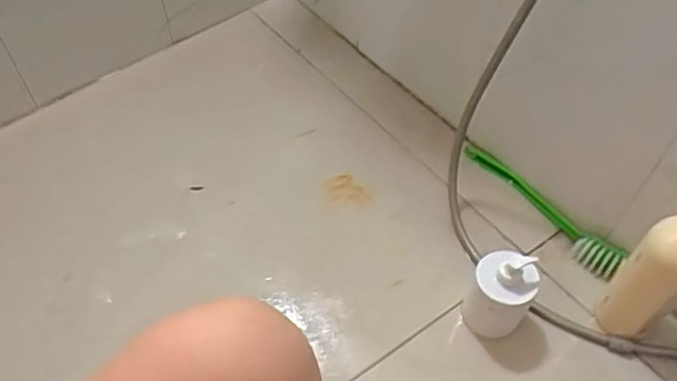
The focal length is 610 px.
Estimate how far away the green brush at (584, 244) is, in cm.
100.8
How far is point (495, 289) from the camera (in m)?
0.81
